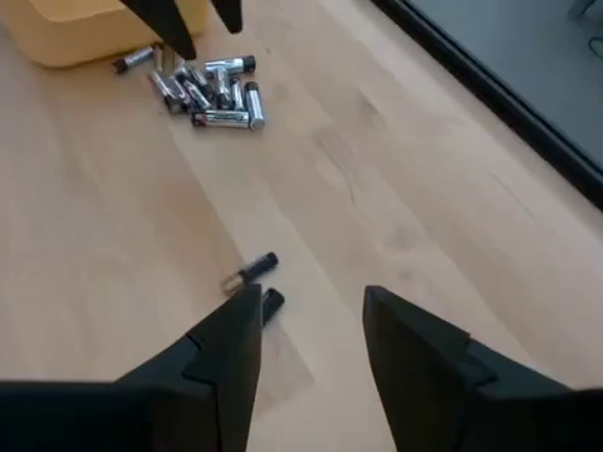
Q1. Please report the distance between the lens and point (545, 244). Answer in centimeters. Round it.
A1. ~33 centimeters

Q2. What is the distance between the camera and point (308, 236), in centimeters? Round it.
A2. ~29 centimeters

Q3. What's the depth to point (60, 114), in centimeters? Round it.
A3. ~32 centimeters

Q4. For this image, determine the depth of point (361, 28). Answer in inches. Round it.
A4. ~18 inches

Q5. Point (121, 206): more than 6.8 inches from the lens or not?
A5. yes

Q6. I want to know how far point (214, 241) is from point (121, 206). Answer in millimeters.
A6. ~72 millimeters

